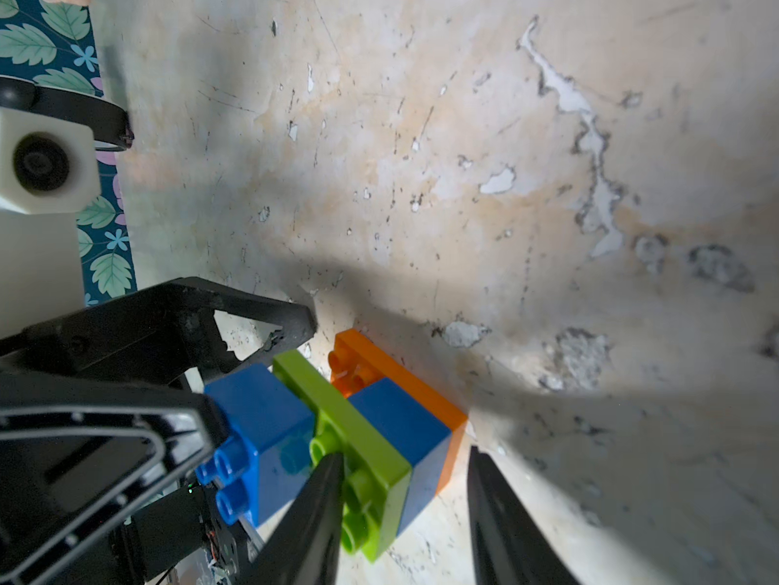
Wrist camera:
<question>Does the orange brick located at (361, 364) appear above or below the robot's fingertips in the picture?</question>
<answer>above</answer>
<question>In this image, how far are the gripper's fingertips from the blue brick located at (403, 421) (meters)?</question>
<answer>0.013m</answer>
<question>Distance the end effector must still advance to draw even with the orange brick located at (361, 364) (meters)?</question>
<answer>0.038m</answer>
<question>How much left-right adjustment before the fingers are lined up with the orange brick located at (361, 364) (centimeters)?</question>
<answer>1.4cm left</answer>
